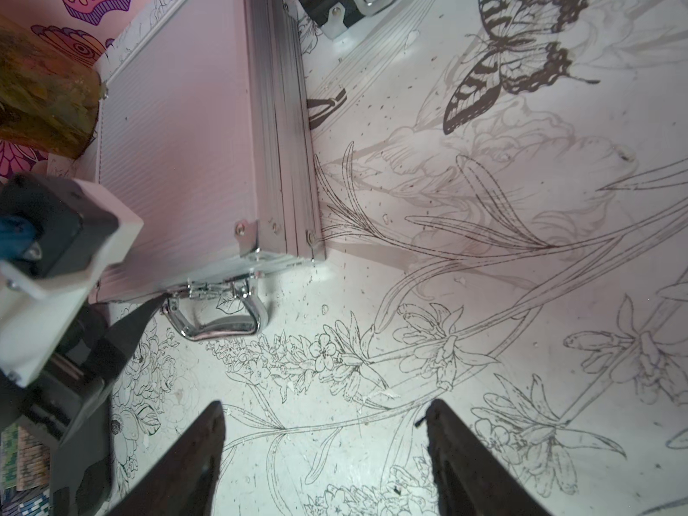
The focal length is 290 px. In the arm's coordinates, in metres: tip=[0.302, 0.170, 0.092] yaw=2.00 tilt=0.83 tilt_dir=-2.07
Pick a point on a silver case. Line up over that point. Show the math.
Silver case: at (187, 156)
Going straight down, the gripper lands at: (407, 372)
Error right in the image ≈ -0.132 m
Error up in the image ≈ 0.131 m
Image right, in the arm's axes = (cos(yaw), sin(yaw)) = (cos(2.00), sin(2.00)) = (-0.416, 0.909)
Image up, in the arm's axes = (-sin(yaw), cos(yaw)) = (-0.909, -0.416)
Move = error right × image right + error up × image up = -0.132 × (-0.416, 0.909) + 0.131 × (-0.909, -0.416) = (-0.064, -0.174) m
New position = tip + move = (0.302, 0.170) + (-0.064, -0.174) = (0.238, -0.004) m
Distance to move = √((-0.064)² + (-0.174)²) = 0.185 m
Lined up before the move (within 0.02 m)? 0.185 ≥ 0.02, so no
